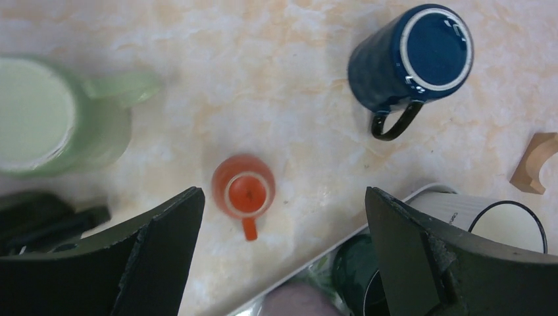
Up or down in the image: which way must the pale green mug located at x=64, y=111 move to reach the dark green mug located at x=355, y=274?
down

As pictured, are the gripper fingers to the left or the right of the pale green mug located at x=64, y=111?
right

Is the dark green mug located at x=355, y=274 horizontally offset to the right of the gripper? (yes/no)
yes

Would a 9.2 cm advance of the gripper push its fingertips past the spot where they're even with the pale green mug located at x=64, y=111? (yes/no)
yes

